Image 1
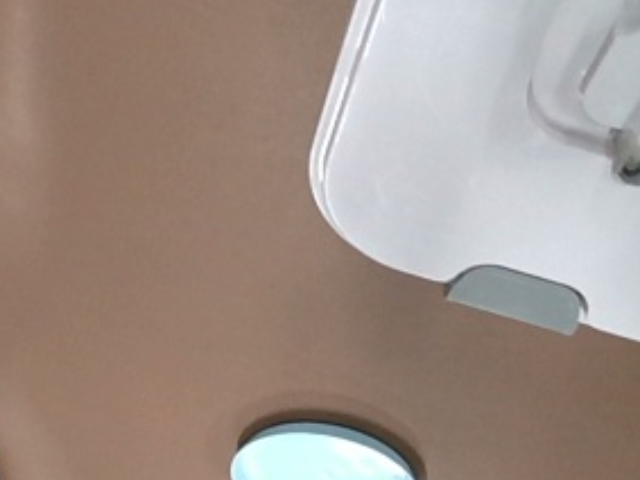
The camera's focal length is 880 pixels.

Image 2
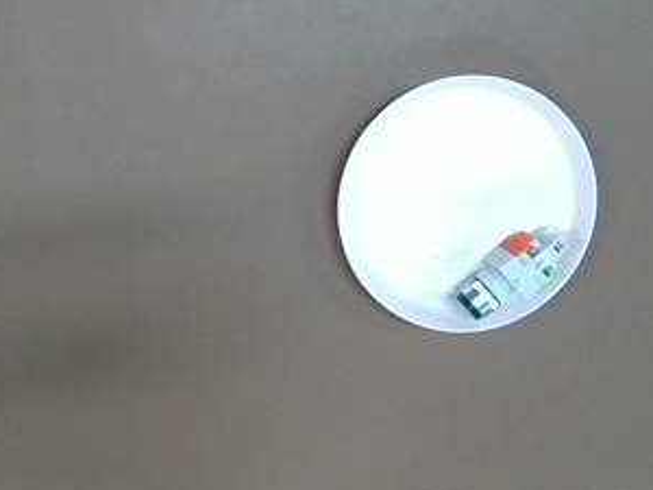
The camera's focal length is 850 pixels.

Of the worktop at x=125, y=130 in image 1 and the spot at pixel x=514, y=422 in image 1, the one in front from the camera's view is the worktop at x=125, y=130 in image 1.
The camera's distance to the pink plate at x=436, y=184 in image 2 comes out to 24.7 inches.
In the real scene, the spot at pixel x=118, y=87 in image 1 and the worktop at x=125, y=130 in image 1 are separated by 1.4 inches, point to point.
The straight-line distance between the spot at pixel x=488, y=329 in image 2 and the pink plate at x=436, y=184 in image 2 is 4.7 inches.
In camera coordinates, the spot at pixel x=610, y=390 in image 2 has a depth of 26.8 inches.
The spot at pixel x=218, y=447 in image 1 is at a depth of 33.4 inches.
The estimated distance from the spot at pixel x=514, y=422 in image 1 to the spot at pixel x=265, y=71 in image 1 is 14.8 inches.
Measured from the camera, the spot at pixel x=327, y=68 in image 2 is 23.8 inches away.
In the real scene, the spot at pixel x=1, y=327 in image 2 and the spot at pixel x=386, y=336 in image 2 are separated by 11.4 inches, point to point.
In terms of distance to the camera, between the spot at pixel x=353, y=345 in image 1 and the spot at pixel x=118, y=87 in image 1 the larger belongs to the spot at pixel x=353, y=345 in image 1.
